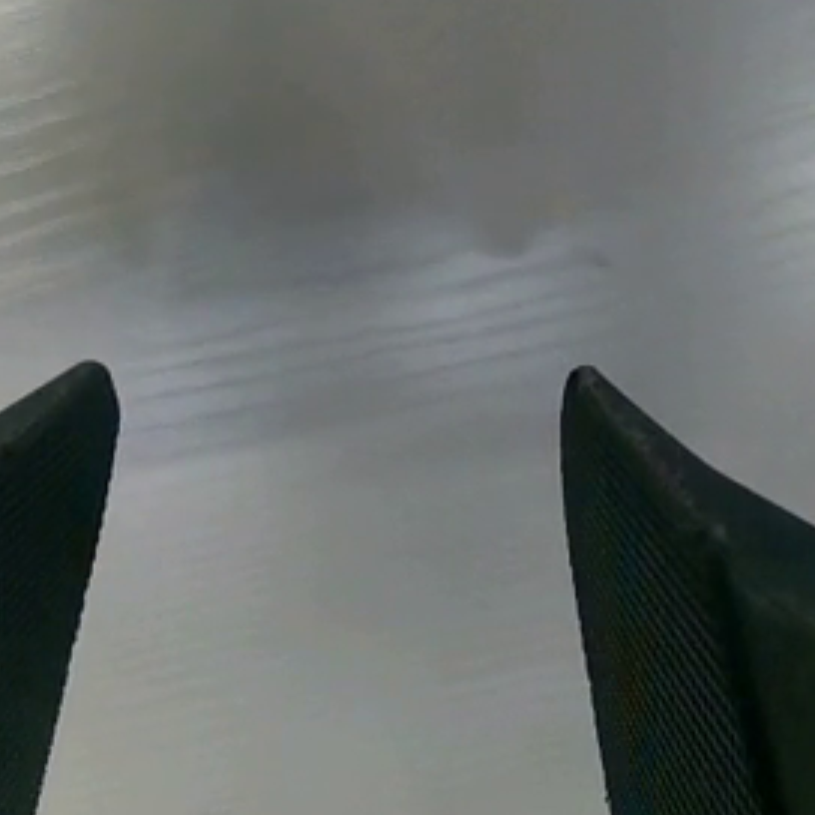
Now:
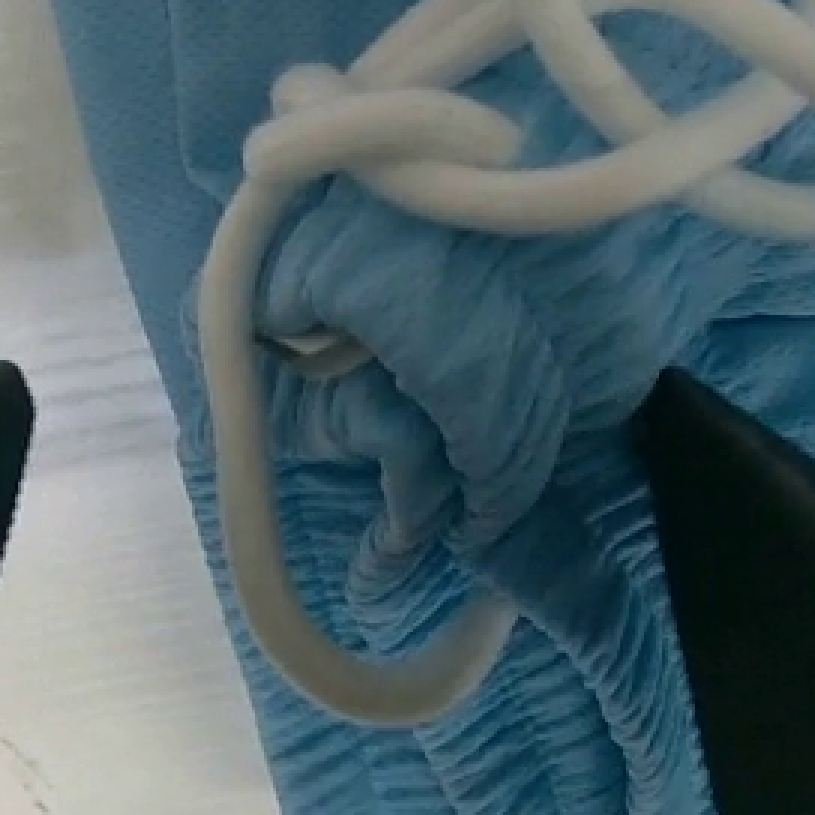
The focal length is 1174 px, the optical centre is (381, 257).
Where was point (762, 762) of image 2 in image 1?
on the gripper
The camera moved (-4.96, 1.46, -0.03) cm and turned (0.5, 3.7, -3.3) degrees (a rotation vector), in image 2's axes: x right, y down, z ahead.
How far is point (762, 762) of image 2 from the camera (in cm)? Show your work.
Match in image 1: it moves with the camera, so can't triangulate
Depth ≈ 10.4 cm
